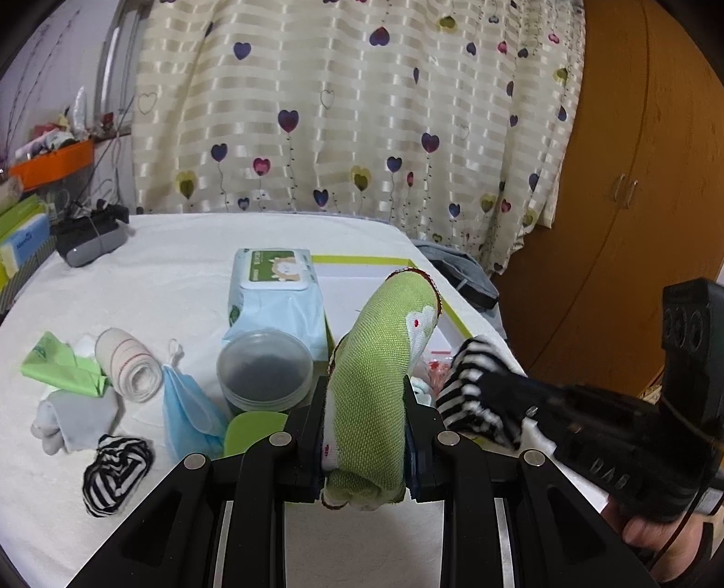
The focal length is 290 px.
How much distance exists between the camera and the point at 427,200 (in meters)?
0.90

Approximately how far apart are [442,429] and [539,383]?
0.10 meters

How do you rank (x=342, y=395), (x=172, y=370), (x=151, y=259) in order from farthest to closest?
(x=151, y=259) → (x=172, y=370) → (x=342, y=395)

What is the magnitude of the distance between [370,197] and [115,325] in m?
0.72

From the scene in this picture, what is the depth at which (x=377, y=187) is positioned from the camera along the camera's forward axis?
78.5cm

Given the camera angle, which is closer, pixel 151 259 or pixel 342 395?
pixel 342 395

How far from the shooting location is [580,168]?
69.6 centimetres

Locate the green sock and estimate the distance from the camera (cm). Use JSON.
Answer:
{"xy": [380, 366], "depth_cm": 9.1}

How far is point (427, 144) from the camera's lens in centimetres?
79.0

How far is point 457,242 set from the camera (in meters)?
0.97

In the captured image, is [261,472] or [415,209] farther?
[415,209]

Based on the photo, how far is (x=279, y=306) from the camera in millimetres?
237

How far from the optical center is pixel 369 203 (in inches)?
32.06

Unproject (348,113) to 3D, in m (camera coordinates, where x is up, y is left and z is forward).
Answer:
(0.469, 0.034, 0.636)

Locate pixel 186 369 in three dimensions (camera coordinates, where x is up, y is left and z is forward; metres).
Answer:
(-0.068, 0.166, 0.225)

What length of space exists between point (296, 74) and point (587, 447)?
0.80 m

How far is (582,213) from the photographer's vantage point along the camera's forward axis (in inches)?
28.45

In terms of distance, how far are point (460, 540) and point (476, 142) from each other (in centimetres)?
97.1
